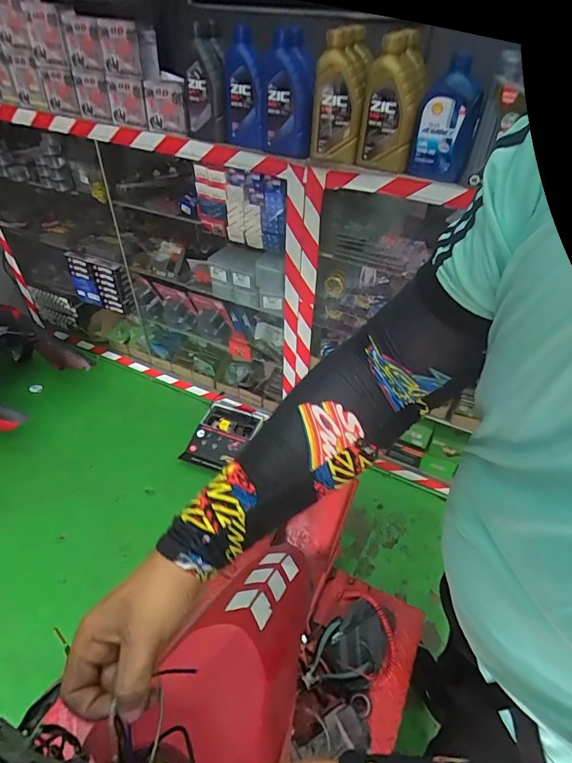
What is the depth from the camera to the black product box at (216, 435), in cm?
167.7
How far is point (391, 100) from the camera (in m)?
0.884
